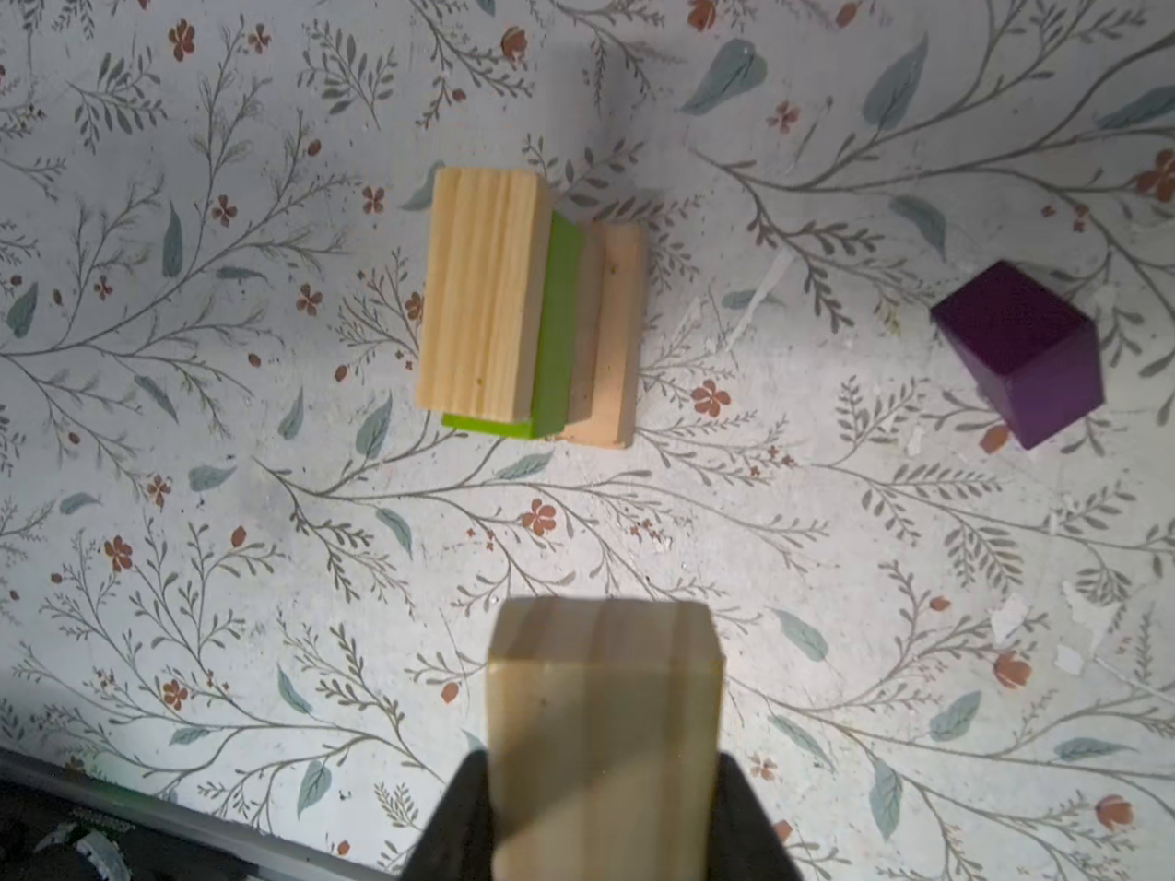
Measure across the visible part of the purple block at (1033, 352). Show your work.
Physical size ≈ 5.6 cm
Endpoints: (981, 274), (1078, 418)
Size in the image = √((1078 − 981)² + (418 − 274)²) = 174 px
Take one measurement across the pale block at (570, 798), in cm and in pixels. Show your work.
Physical size ≈ 2.6 cm
Endpoints: (491, 798), (711, 798)
Size in the image = 711 − 491 = 220 px
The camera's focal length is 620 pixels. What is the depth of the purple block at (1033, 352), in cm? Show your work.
Distance from the camera = focal length × physical size / size in the image = 620 × 5.6 / 174 = 20.0 cm
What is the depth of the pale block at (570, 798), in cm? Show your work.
Distance from the camera = focal length × physical size / size in the image = 620 × 2.6 / 220 = 7.3 cm
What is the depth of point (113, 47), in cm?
31.1
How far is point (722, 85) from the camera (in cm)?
23.7
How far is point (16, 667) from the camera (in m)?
0.367
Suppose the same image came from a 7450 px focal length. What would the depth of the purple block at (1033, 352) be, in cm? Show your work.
Distance from the camera = focal length × physical size / size in the image = 7450 × 5.6 / 174 = 239.8 cm
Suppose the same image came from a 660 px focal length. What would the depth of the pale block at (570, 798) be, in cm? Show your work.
Distance from the camera = focal length × physical size / size in the image = 660 × 2.6 / 220 = 7.8 cm
